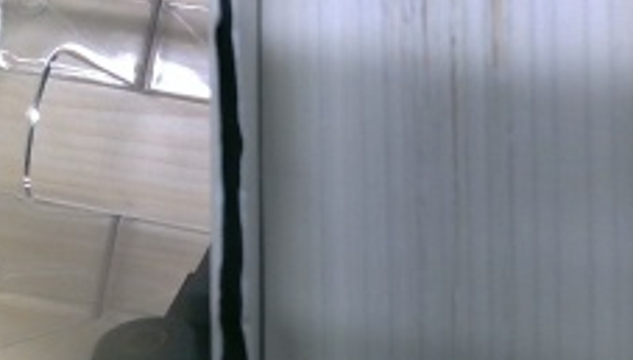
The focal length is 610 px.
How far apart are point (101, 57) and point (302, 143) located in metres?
0.238

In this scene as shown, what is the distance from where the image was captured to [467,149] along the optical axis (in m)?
0.060

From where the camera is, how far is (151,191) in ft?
0.887

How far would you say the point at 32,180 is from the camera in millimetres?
276

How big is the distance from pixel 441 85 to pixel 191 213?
0.219 meters

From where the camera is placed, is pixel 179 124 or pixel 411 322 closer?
pixel 411 322

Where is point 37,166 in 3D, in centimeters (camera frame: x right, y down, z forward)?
(-12.3, -0.6, 27.7)

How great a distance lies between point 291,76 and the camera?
0.062 m

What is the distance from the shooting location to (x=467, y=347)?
6.0cm

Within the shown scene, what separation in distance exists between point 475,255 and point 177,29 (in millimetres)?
238

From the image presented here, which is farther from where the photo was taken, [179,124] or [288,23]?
[179,124]

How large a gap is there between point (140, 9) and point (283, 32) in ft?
0.765

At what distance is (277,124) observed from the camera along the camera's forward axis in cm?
6.3

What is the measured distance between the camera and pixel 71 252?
27.2 cm

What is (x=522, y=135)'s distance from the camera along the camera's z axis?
59 millimetres

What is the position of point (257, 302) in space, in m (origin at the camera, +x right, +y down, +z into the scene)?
(-0.006, 0.013, 0.064)

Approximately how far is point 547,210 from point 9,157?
0.890ft

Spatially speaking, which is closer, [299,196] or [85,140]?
[299,196]

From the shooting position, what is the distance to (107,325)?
0.269 metres

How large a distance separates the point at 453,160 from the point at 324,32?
0.060 feet

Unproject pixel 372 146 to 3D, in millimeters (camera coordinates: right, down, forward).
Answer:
(6, -3, 61)
